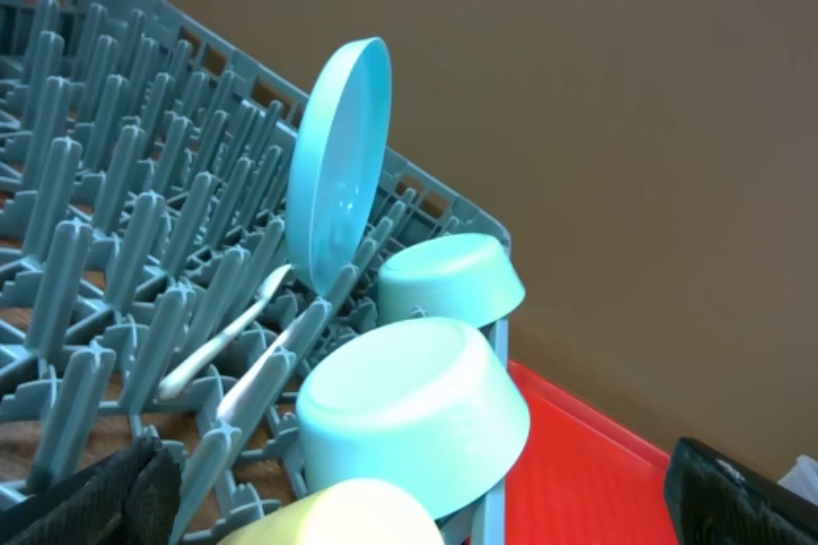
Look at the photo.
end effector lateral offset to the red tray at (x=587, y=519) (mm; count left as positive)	-129
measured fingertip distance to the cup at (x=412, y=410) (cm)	12
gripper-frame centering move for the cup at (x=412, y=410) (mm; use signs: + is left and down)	[4, 69]
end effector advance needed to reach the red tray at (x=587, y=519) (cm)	21
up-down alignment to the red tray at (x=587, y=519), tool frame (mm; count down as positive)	268
